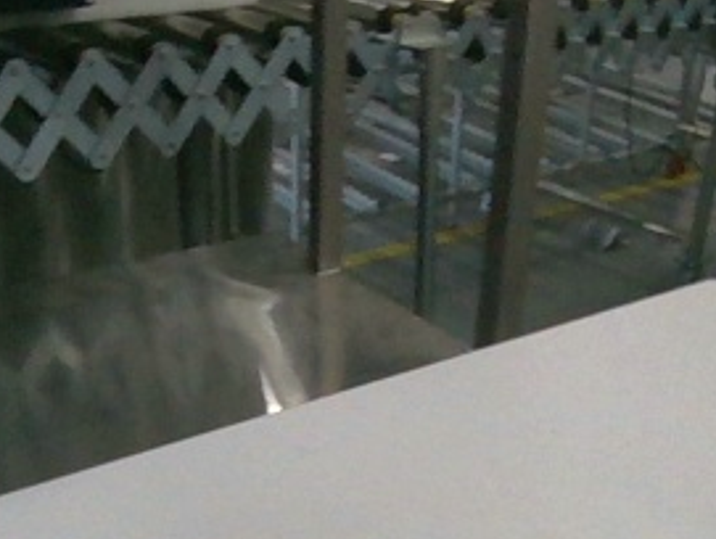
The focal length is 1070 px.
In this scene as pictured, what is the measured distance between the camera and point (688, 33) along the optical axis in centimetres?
239.8

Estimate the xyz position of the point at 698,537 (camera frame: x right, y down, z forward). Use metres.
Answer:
(0.181, 0.142, 0.556)

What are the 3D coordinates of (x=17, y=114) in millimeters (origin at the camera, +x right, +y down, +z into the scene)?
(-480, -214, 1539)

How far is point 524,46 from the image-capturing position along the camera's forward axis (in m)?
1.117

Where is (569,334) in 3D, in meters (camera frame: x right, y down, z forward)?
(0.153, 0.048, 0.784)

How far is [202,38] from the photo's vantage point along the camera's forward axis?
5.469 ft

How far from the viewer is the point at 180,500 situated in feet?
1.906

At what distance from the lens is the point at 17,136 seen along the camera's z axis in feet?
5.041

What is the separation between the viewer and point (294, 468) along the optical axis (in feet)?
2.022

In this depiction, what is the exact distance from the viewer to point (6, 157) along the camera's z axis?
4.933 ft

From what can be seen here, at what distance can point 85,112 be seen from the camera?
1608mm

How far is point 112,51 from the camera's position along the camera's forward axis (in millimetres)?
1573
